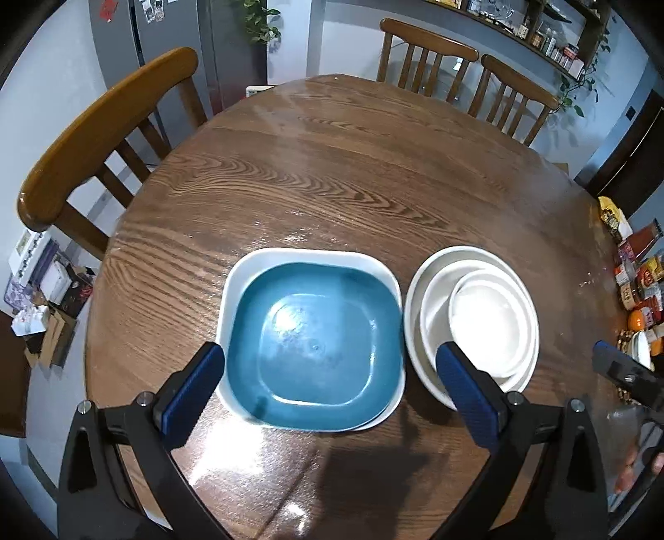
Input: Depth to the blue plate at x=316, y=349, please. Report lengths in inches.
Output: Its depth is about 7.8 inches.
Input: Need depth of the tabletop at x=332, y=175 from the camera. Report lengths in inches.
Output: I'd estimate 12.0 inches.
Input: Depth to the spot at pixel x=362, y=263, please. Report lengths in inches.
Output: 8.5 inches from the camera.
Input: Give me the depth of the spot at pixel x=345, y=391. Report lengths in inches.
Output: 7.2 inches or so.
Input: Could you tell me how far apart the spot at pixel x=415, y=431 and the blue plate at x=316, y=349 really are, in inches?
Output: Roughly 4.6 inches in a straight line.
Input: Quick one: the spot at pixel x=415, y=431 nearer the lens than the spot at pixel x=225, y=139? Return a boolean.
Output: true
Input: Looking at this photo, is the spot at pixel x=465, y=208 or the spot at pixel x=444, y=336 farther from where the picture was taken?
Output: The more distant is the spot at pixel x=465, y=208.
